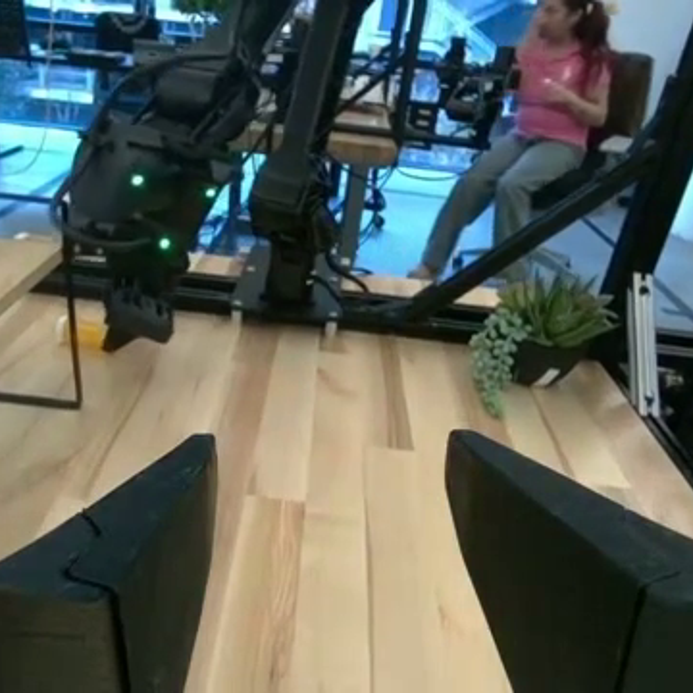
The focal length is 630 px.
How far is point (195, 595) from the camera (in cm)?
8.7
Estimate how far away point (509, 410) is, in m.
0.60
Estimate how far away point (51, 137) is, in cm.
388.9
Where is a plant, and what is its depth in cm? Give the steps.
Location: (551, 310)
Edge pixels: (474, 374), (591, 281)
Apparent size = √((591 − 474)² + (374 − 281)²) = 149 px
Actual size ≈ 14.4 cm
Depth = focal length × actual size ÷ apparent size = 630 × 14.4 ÷ 149 = 60.9 cm
